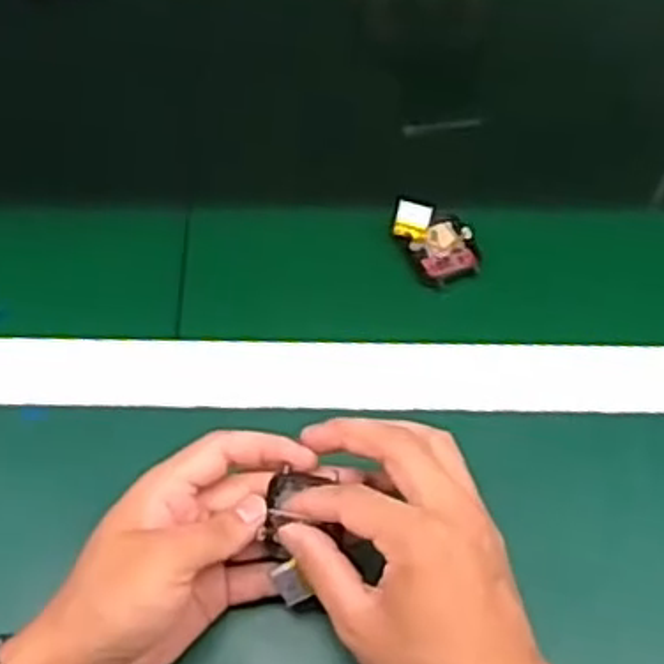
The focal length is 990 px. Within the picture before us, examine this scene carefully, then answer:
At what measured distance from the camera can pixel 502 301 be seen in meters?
0.622

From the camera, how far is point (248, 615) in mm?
468

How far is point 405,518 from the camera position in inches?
15.52

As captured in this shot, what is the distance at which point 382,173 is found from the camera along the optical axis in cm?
121.9

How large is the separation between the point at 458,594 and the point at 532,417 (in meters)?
0.155

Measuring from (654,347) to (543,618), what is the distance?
19.3 cm

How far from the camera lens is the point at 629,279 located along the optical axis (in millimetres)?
603

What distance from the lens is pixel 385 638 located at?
395 millimetres

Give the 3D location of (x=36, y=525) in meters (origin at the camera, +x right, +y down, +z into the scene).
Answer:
(-0.152, 0.099, 0.496)

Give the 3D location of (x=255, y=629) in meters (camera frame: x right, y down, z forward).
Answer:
(-0.037, 0.144, 0.465)

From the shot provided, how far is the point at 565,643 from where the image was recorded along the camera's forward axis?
1.540 ft

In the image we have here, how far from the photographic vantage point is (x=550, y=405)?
0.536 meters

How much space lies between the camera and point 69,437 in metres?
0.518

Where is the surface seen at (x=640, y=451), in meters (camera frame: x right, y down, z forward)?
(0.158, 0.062, 0.511)
